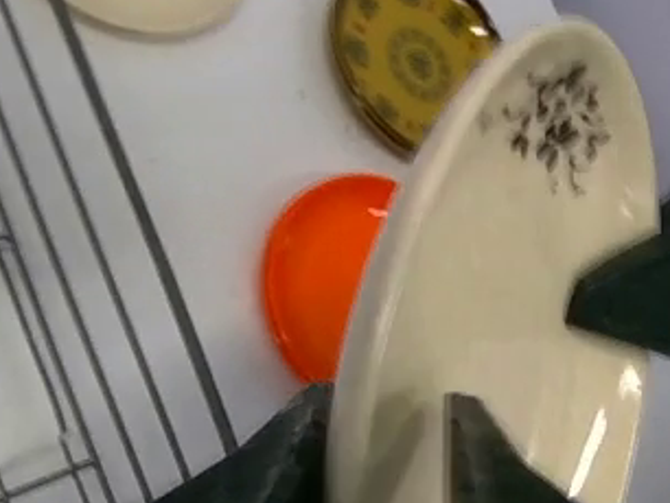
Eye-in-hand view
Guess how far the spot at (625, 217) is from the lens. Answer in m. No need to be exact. 0.21 metres
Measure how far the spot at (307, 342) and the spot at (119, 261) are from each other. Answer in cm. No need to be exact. 11 centimetres
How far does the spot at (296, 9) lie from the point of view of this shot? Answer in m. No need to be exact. 0.57 metres
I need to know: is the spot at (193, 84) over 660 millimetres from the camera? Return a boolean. false
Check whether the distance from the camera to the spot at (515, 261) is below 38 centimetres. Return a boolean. true
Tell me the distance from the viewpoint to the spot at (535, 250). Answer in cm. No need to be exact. 19 centimetres
